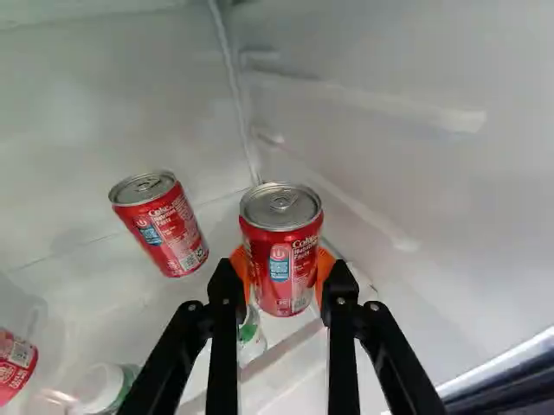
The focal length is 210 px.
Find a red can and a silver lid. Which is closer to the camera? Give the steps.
Red can: pixel (151, 203), depth ≈ 16.6 cm
Silver lid: pixel (275, 207), depth ≈ 13.1 cm
Comparison: 13.1 < 16.6
Closer to the camera: silver lid
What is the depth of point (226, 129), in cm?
30.8
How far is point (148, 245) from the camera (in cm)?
18.9
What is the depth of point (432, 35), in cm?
9.2
